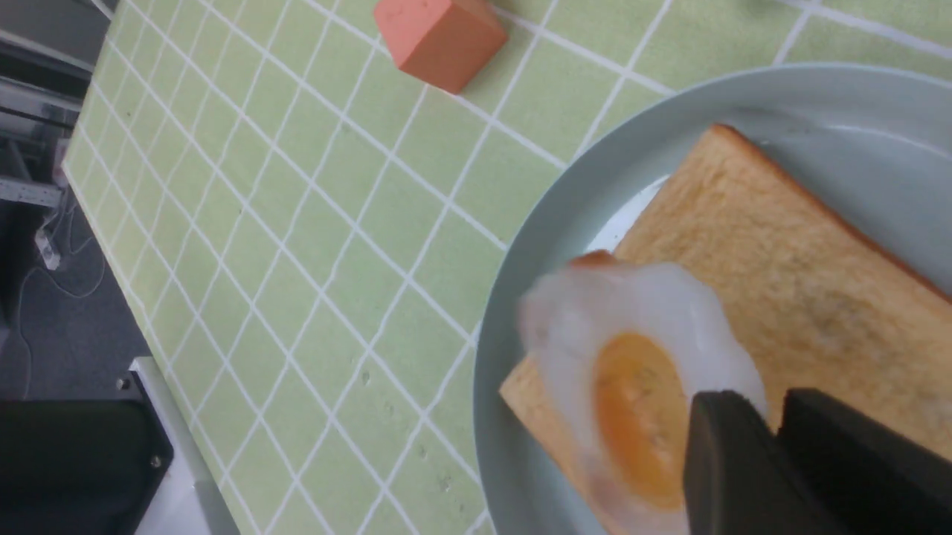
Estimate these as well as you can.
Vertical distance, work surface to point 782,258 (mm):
19
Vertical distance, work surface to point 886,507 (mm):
110
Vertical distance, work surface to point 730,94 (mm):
15
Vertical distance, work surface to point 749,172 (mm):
19
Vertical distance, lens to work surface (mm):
207
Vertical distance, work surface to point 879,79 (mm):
19
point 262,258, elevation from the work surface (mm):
0
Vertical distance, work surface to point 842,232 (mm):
19
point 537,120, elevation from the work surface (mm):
0
